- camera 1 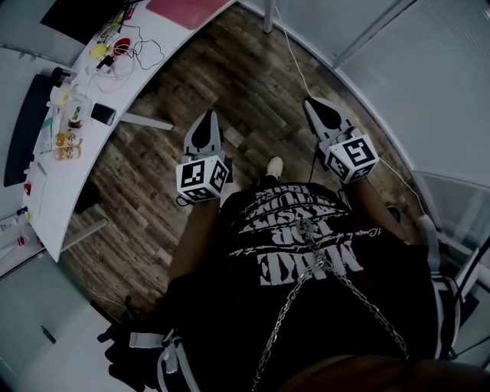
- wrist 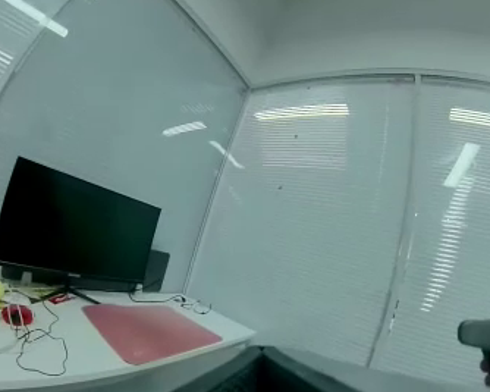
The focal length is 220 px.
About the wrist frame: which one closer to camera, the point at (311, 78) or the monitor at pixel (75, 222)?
the monitor at pixel (75, 222)

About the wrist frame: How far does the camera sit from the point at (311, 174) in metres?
1.22 meters

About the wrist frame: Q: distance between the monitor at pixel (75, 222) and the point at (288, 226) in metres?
0.98 meters

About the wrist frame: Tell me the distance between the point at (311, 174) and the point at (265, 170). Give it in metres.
0.30 meters

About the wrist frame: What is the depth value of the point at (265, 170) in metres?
1.39 meters

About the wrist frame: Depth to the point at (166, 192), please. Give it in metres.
1.25 meters

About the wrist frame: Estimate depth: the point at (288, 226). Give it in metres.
1.17 meters

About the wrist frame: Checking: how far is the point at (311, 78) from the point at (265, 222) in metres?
1.06 meters

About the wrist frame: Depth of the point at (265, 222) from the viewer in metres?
1.26 meters

